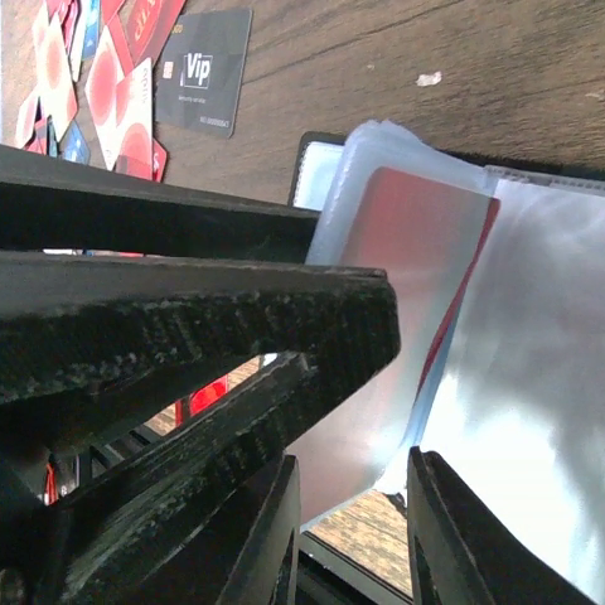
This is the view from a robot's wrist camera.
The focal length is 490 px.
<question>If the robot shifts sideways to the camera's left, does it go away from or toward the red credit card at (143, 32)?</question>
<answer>toward</answer>
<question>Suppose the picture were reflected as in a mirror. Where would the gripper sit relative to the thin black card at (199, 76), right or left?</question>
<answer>left</answer>
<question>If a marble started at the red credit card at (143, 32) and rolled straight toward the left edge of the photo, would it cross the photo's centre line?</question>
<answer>no</answer>
